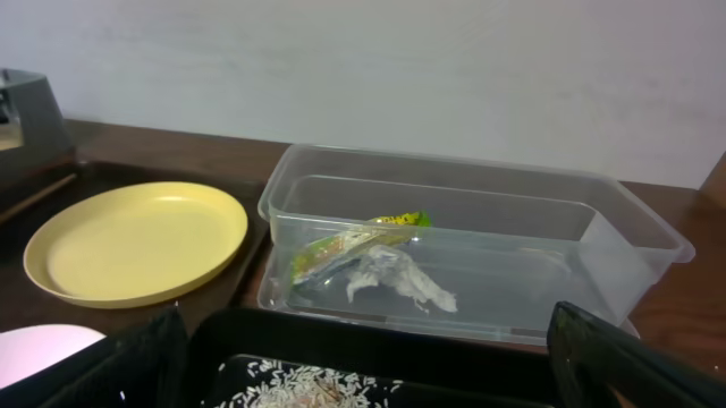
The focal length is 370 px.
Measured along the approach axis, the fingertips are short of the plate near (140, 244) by 0.235m.
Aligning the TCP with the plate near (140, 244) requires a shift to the left.
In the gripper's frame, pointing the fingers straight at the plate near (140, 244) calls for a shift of 0.216m left and 0.114m down.
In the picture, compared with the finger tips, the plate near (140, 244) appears higher.
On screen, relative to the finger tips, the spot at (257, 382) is lower.
